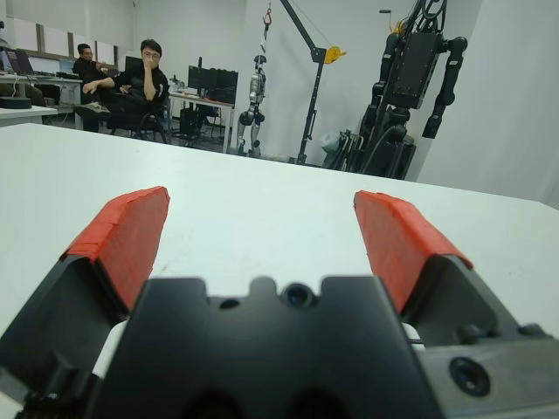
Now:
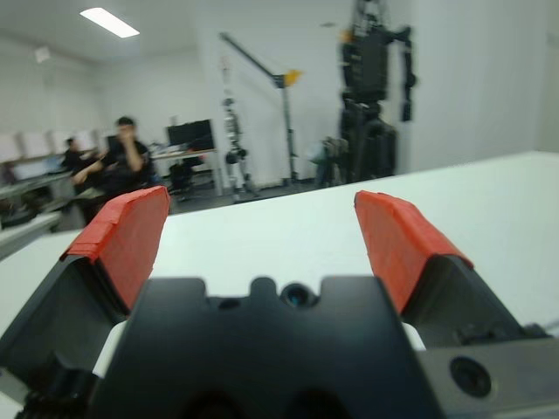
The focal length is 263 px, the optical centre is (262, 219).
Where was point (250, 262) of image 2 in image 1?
[225, 206]
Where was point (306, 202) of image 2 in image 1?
[301, 174]
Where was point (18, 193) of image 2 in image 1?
[24, 83]
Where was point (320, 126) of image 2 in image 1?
[343, 115]
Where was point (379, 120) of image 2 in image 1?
[404, 127]
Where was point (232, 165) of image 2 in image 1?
[245, 127]
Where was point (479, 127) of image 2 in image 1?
[493, 167]
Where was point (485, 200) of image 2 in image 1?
[472, 222]
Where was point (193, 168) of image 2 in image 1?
[205, 119]
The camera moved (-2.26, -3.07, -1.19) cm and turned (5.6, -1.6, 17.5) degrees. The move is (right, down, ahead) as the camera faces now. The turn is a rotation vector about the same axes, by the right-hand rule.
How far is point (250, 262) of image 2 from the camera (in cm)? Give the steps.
Same point in image 1: (225, 206)
Lens distortion: small
Corrected for the turn = (225, 206) rotated by (-5.6, 1.6, -17.5) degrees = (234, 242)
Disparity in y = 242 - 262 = -20 px
Pixels from centre = 242 - 219 = 23 px
Depth = (focal length × move down - pixels from centre × move ahead) / disparity = (263 × (-3.07) - 23 × (-1.19)) / (-20) = (-807.41 - (-27.37)) / (-20) = -780.04 / (-20) = 39.0 cm
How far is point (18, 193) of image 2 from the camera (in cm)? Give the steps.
Same point in image 1: (24, 83)
Lens distortion: too large to triangulate
Depth ≈ 282.1 cm
